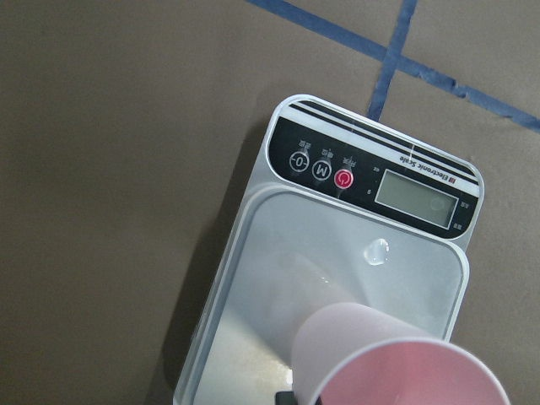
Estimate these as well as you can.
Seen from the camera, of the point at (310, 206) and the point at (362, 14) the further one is the point at (362, 14).
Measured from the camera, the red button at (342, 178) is 23 centimeters away.
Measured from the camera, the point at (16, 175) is 22 centimeters away.
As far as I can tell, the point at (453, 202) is 25 centimeters from the camera.
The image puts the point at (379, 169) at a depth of 24 centimeters.
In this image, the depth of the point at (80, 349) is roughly 23 centimeters.
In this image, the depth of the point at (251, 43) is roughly 24 centimeters.
